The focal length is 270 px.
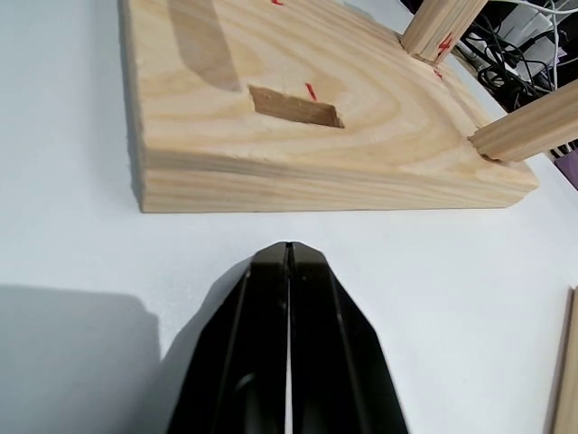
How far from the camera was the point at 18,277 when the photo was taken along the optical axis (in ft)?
0.228

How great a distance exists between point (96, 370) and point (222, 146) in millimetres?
68

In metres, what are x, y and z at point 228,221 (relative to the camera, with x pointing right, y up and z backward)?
(-0.023, 0.004, -0.104)

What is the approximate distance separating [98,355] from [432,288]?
13.7cm

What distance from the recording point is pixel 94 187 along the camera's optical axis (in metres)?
0.087

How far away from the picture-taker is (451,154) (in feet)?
0.506

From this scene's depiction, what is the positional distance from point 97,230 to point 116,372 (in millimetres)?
41

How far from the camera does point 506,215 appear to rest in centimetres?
22.0

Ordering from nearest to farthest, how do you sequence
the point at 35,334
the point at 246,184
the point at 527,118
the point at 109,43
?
1. the point at 35,334
2. the point at 246,184
3. the point at 109,43
4. the point at 527,118

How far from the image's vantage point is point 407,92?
17.2cm

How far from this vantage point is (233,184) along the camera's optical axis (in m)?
0.093

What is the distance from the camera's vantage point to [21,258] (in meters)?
0.072

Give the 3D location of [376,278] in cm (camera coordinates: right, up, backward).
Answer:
(3.9, -2.0, -12.3)

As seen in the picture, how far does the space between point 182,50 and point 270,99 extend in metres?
0.034

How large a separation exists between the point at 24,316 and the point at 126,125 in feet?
0.231

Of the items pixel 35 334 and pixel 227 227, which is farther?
pixel 227 227

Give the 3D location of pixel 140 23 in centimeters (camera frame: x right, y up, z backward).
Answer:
(-5.1, 7.2, -9.3)

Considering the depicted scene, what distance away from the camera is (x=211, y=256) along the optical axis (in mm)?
95

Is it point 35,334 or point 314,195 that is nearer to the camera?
point 35,334

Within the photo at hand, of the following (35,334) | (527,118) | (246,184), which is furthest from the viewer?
(527,118)

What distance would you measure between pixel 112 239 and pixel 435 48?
26.6 cm

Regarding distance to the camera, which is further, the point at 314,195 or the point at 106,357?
the point at 314,195

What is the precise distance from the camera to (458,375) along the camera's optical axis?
117 mm
